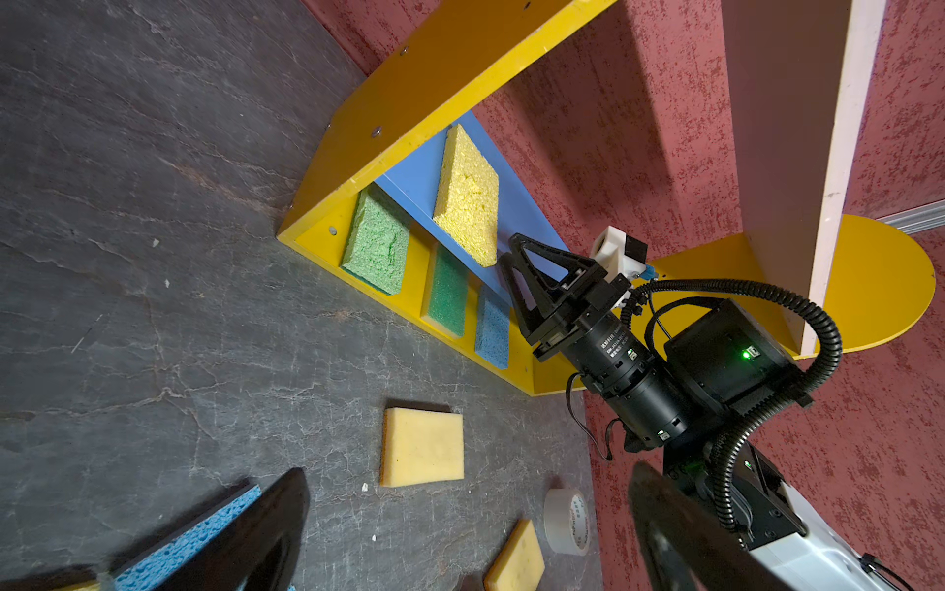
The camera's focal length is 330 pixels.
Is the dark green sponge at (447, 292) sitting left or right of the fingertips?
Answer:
My answer: left.
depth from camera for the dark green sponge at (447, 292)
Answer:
Maybe 18.2 in.
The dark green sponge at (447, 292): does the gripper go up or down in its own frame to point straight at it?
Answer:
Move the gripper down.
